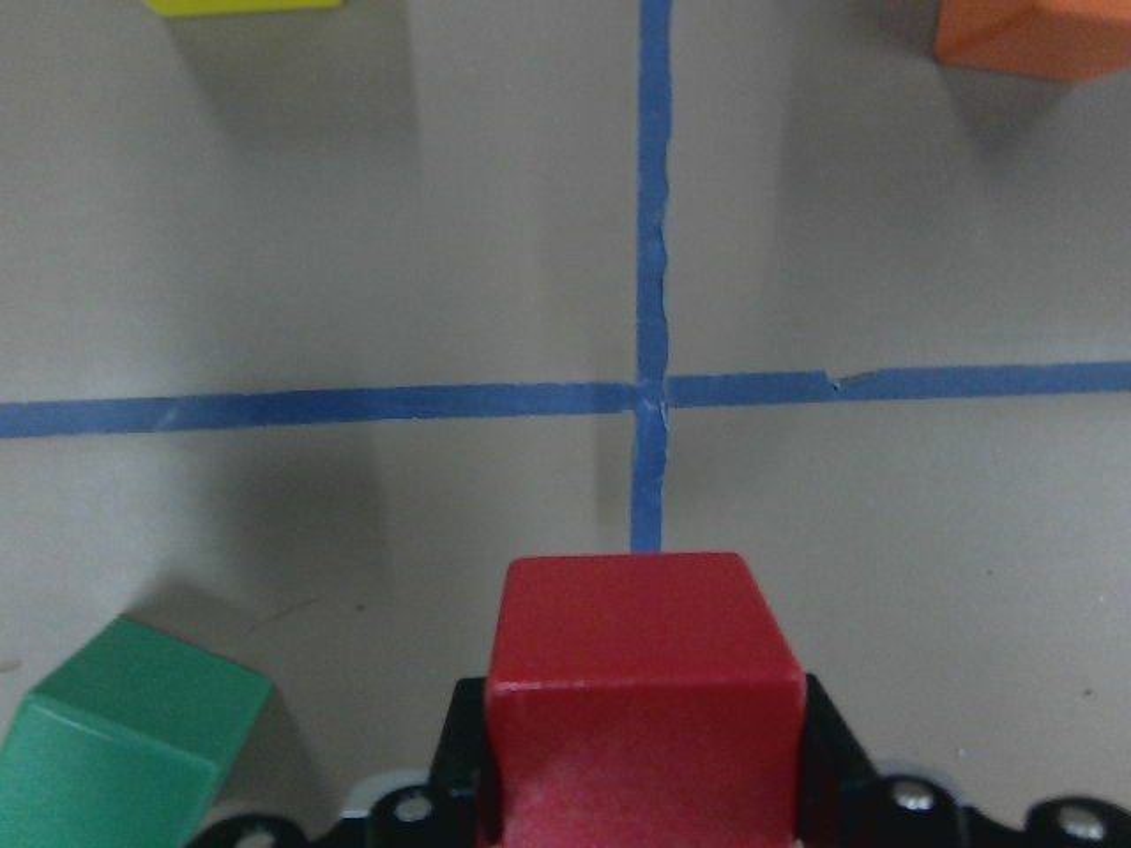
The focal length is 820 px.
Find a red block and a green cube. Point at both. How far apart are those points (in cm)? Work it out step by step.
Red block: at (645, 684), depth ≈ 13.4 cm
Green cube: at (124, 746), depth ≈ 18.6 cm
Difference in the image plane ≈ 11.8 cm
Depth difference = 18.6 - 13.4 = 5.2 cm
Straight-line distance = √(difference in the image plane² + depth difference²) = √(11.8² + 5.2²) = 12.9 cm
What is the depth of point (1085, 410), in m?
0.24
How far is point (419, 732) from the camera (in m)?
0.24
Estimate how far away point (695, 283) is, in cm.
22.6
